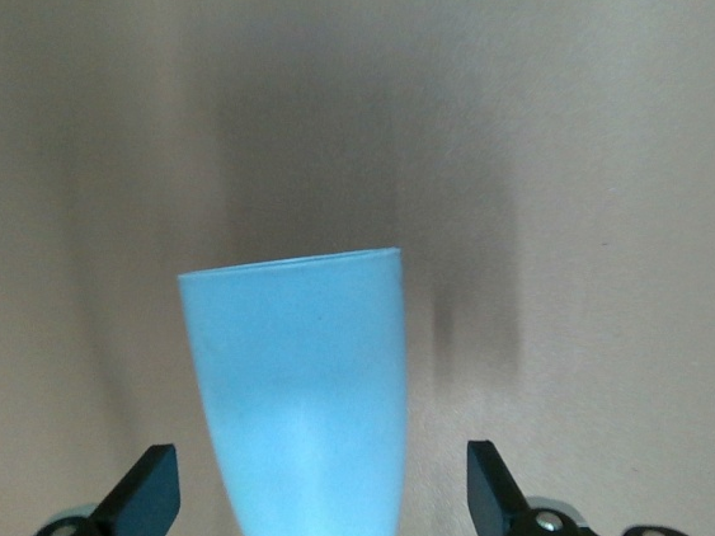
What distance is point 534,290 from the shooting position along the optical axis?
200 mm

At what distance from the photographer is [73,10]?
236 millimetres

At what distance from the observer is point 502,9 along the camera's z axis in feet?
0.672

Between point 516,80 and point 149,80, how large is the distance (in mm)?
165

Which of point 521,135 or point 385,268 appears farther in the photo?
point 521,135

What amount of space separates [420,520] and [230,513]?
8.4 centimetres

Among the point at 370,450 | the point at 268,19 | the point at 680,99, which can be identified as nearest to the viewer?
the point at 370,450

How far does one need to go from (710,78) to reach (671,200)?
0.049m

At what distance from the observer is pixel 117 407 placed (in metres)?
0.227

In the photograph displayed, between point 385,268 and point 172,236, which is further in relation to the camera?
point 172,236

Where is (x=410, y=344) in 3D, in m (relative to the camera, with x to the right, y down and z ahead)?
(0.022, 0.032, 0.206)

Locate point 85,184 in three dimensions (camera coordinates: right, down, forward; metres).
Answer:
(-0.129, -0.040, 0.233)

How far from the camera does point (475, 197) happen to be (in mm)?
204

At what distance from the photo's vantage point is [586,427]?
195mm

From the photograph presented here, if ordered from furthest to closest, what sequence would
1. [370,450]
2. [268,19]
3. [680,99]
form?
[268,19]
[680,99]
[370,450]

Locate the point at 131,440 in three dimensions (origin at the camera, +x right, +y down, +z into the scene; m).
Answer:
(-0.105, 0.080, 0.226)

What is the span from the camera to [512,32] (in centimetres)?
20.4

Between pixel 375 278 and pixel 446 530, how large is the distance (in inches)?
4.84

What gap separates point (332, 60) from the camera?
0.707 feet

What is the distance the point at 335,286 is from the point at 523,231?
98 millimetres

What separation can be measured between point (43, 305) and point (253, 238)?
0.366 ft

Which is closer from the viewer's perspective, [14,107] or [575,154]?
[575,154]

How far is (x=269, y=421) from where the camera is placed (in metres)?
0.143
